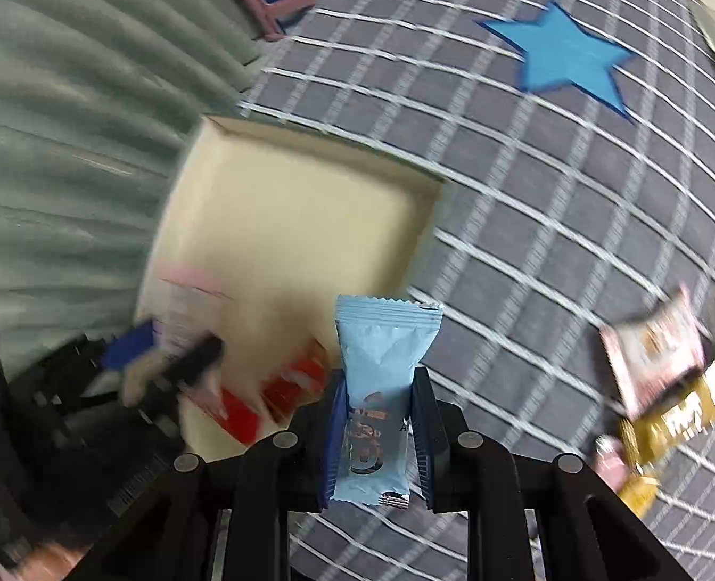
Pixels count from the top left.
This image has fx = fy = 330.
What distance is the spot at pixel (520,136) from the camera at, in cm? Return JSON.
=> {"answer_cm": 20.1}
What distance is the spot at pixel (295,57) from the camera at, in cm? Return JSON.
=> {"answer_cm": 27.2}
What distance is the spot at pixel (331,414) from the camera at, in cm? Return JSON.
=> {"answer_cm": 8.5}
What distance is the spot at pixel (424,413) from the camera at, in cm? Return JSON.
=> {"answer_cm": 8.3}
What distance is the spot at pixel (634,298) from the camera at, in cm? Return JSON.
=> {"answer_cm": 16.9}
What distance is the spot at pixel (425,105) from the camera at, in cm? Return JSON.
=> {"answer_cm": 22.6}
